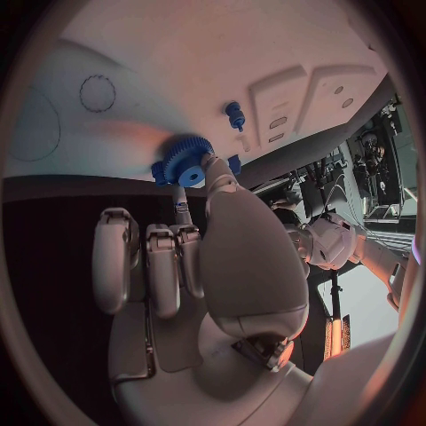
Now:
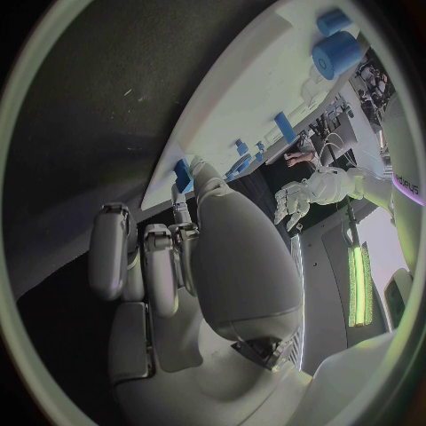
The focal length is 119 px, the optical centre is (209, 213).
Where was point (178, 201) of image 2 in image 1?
moved
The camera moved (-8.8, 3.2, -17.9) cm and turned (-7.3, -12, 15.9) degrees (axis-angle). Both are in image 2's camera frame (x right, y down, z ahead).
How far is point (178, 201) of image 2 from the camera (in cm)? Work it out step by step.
Match in image 1: it moved, so can't triangulate
Estimated depth: about 14.1 cm
